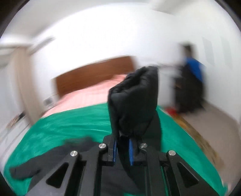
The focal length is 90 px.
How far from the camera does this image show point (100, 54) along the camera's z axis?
1.741 metres

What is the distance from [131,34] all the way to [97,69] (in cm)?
107.8

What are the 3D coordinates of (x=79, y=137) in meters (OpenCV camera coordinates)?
(-0.288, 0.235, 0.558)

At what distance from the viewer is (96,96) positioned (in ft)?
4.558

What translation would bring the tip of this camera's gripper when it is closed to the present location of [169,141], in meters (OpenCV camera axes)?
(0.237, 0.152, 0.254)

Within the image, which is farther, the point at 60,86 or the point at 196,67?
the point at 60,86

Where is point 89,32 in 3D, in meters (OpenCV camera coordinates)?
(-0.693, -1.561, 1.533)

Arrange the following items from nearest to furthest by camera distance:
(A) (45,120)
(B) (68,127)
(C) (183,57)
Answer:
1. (B) (68,127)
2. (A) (45,120)
3. (C) (183,57)

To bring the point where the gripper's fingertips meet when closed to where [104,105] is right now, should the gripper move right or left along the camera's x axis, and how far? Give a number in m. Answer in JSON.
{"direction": "left", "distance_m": 0.181}

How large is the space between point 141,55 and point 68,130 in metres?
1.921

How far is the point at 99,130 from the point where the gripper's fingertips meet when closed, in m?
0.531

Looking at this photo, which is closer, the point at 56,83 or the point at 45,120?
the point at 45,120

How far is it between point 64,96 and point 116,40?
1.703 metres

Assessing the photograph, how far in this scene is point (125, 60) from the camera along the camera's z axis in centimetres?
173.1

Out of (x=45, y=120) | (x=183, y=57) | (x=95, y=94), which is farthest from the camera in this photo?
(x=183, y=57)

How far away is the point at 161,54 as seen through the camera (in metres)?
1.805

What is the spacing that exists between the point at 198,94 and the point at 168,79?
0.619m

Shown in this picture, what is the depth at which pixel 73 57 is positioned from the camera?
1713 mm

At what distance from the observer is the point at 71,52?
1667mm

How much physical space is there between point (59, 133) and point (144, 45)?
2151 mm

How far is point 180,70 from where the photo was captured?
1.192m

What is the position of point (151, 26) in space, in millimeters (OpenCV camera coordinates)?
(718, -1789, 1530)

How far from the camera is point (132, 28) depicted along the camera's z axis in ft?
5.091

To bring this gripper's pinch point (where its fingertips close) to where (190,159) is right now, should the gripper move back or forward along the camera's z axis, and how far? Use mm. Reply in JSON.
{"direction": "forward", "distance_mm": 118}

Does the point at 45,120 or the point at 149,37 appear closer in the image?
the point at 45,120

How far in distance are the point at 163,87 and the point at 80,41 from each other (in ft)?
6.668

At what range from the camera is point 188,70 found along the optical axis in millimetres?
1089
